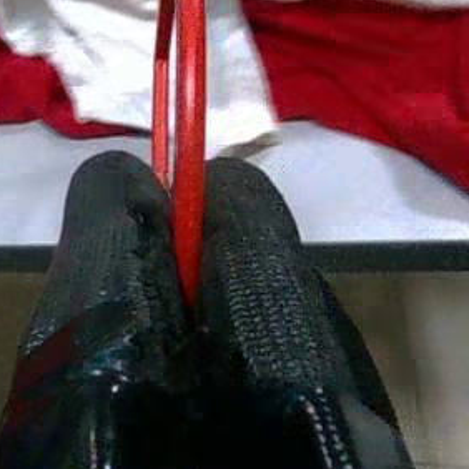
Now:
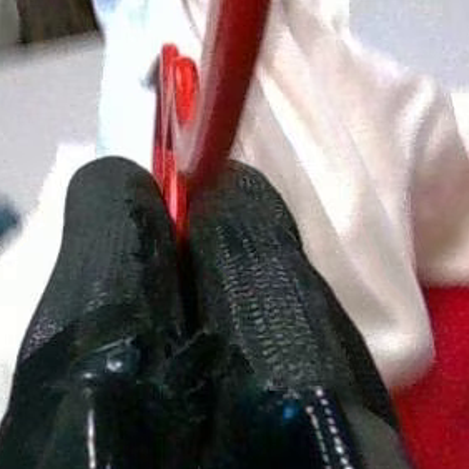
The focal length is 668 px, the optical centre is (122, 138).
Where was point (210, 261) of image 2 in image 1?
on the gripper
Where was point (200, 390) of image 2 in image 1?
on the gripper
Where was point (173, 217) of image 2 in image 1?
on the gripper
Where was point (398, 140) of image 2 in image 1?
out of view
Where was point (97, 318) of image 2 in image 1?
on the gripper
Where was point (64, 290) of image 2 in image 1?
on the gripper
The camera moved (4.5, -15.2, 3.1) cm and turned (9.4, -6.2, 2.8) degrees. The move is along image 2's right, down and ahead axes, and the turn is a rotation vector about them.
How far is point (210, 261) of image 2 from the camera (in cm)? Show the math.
Same point in image 1: it moves with the camera, so can't triangulate
Depth by eye ≈ 6.9 cm
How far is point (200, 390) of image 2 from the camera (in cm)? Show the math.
Same point in image 1: it moves with the camera, so can't triangulate
Depth by eye ≈ 6.1 cm
